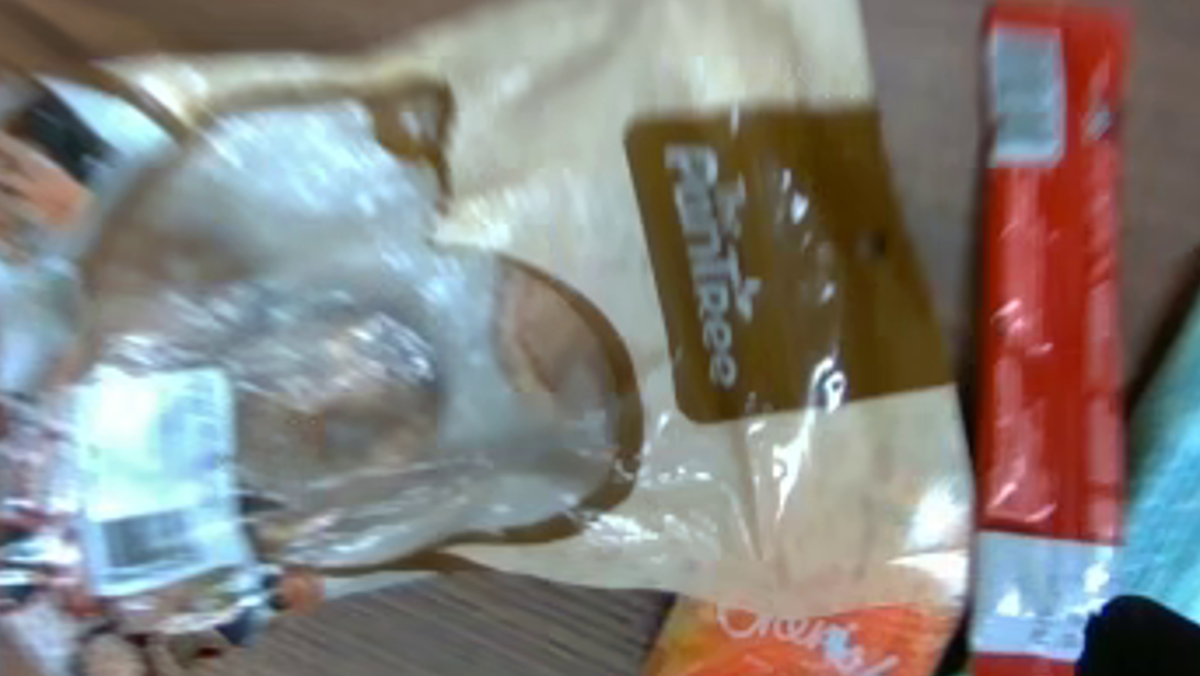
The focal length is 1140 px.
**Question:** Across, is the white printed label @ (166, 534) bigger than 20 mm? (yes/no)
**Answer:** yes

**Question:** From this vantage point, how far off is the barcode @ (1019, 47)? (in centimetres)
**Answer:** Its depth is about 26.5 cm.

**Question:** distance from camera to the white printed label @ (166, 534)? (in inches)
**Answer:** Its depth is about 10.1 in.

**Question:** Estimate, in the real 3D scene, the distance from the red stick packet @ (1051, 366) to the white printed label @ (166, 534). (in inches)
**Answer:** Approximately 7.9 in.

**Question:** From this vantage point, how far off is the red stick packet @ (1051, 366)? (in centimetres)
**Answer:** 24.5 cm from the camera.

